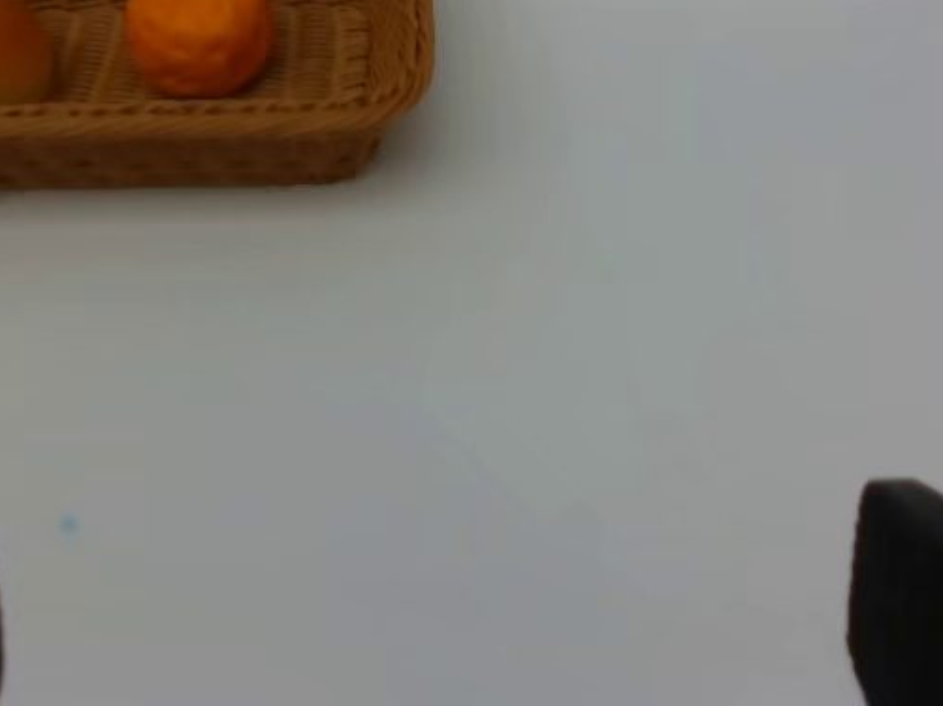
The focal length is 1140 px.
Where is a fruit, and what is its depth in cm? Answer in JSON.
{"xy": [200, 17], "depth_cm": 55.1}
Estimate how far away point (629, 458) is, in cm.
43.8
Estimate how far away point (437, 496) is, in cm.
43.0
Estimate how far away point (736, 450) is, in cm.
43.9
